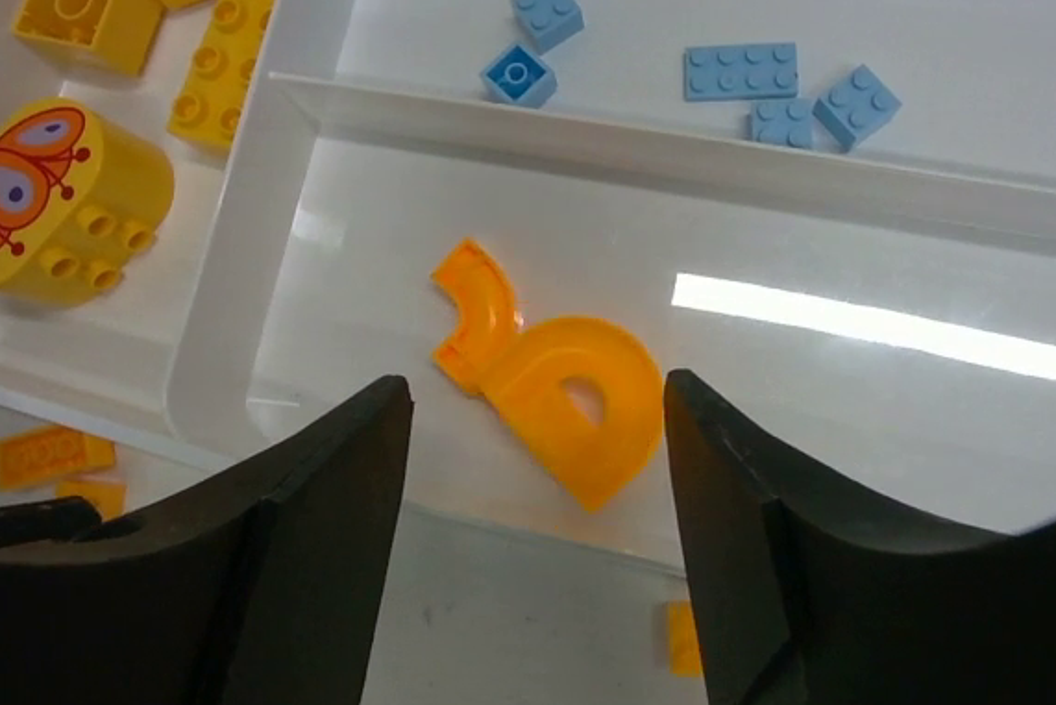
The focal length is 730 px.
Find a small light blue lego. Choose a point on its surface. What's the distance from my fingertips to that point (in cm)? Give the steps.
Where the fingertips would meet: at (536, 388), depth: about 14.9 cm
Small light blue lego: at (720, 71), depth: about 21.3 cm
Ahead = object depth - fingertip depth = 21.3 - 14.9 = 6.4 cm
Right of the fingertips: about 5.1 cm
Down from the fingertips: about -8.4 cm
Total distance = sqrt(ahead^2 + right^2 + down^2) = sqrt(6.4^2 + 5.1^2 + (-8.4)^2) = 11.7 cm
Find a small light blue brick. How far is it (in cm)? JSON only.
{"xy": [548, 12], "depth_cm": 21.6}
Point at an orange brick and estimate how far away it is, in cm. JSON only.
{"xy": [679, 639], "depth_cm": 18.5}
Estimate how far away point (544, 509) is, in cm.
20.2
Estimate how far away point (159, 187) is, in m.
0.230
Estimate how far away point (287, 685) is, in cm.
8.3
